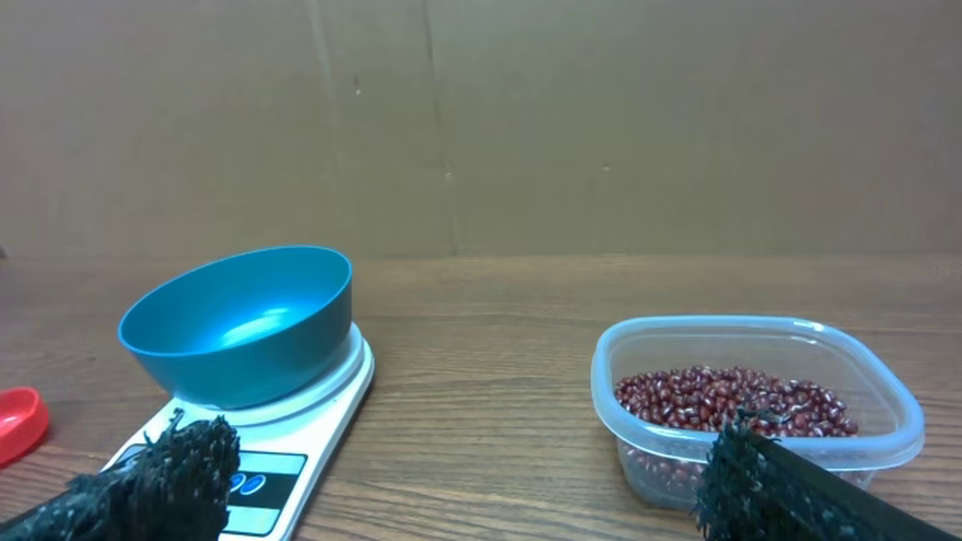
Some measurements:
Query: When adding a border on one side to centre the scale seen at (289, 429), which side is left without a border, right or left?
Result: right
Query: Where would the bowl seen at (248, 358) land, top or bottom, once the image is given a quarter-turn clockwise?
Result: top
Query: If someone looks at a mirrored copy of this photo, which side, right or left, should they search for the bowl seen at (248, 358)?
Result: right
